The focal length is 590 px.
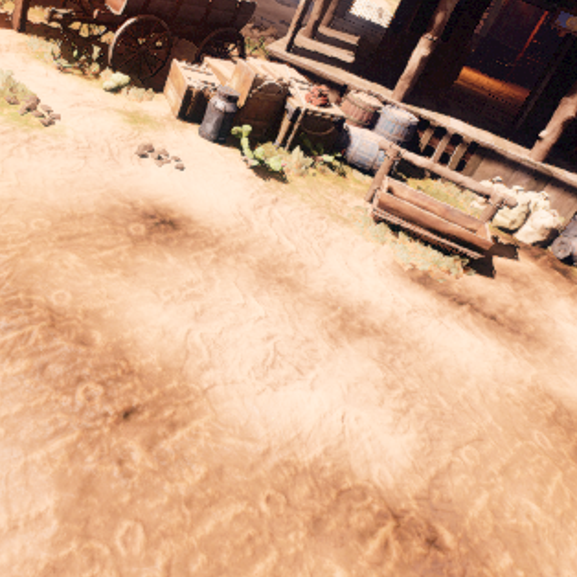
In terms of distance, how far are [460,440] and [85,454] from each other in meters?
3.16

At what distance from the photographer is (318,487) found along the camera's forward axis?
4.42 metres

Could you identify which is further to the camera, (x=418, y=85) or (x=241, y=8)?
(x=418, y=85)

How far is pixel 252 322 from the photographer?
5453mm

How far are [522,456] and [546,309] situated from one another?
316 centimetres

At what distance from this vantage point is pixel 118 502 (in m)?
3.65

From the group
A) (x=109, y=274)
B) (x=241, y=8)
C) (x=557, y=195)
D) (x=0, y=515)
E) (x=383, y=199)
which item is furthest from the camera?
(x=557, y=195)

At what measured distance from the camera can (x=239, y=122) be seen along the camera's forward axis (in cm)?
856

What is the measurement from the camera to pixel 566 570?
192 inches

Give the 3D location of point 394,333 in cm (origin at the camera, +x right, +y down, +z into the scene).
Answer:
(101, 39, 634)

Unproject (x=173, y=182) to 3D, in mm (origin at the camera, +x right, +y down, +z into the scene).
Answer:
(-1415, -1298, 6940)

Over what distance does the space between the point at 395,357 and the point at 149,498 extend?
9.78 feet

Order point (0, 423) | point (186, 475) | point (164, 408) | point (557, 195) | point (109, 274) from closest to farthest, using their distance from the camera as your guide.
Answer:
point (0, 423), point (186, 475), point (164, 408), point (109, 274), point (557, 195)

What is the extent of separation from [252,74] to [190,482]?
6.01m

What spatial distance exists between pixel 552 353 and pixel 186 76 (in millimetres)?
5970

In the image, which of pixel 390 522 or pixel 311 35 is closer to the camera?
pixel 390 522

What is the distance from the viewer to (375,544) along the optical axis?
13.9 ft

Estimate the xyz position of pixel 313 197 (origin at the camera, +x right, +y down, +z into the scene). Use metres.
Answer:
(0.31, -1.30, 8.22)

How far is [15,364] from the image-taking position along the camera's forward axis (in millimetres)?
4003

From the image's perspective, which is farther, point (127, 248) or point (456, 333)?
point (456, 333)

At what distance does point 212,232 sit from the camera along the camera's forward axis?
6.42 m

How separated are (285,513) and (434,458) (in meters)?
1.55

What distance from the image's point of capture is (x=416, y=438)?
5227mm
